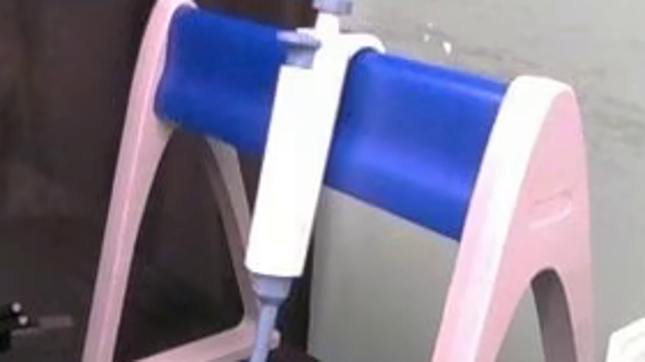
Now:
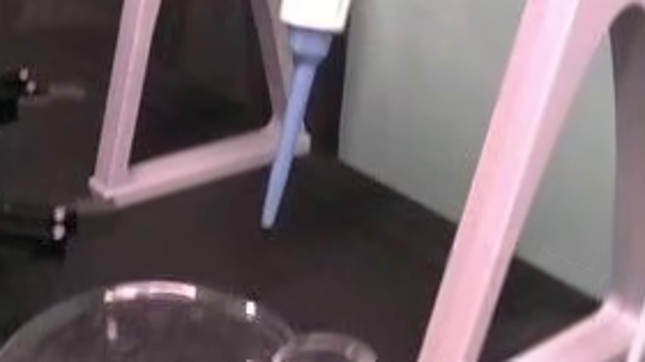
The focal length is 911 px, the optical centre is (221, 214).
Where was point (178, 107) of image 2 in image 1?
[157, 302]
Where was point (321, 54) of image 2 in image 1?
[283, 296]
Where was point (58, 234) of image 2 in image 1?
out of view
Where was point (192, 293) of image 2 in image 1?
out of view
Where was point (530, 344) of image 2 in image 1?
out of view
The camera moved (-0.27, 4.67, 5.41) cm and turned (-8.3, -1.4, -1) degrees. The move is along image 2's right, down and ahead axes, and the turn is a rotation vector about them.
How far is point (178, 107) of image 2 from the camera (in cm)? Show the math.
Same point in image 1: (157, 302)
Lens distortion: small
Corrected for the turn = (157, 302) rotated by (8.3, 1.4, 1) degrees = (179, 169)
Parallax in y = 169 - 107 = 62 px
Pixels from centre = 169 - 214 = -45 px
Depth = (focal length * move down - pixels from centre * move ahead) / parallax = (911 * 4.67 - (-45) * 5.41) / 62 = (4254.37 - (-243.45)) / 62 = 4497.82 / 62 = 72.5 cm
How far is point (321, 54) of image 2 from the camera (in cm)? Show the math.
Same point in image 1: (283, 296)
Lens distortion: small
Corrected for the turn = (283, 296) rotated by (8.3, 1.4, 1) degrees = (305, 165)
Parallax in y = 165 - 54 = 111 px
Pixels from centre = 165 - 214 = -49 px
Depth = (focal length * move down - pixels from centre * move ahead) / parallax = (911 * 4.67 - (-49) * 5.41) / 111 = (4254.37 - (-265.09)) / 111 = 4519.46 / 111 = 40.7 cm
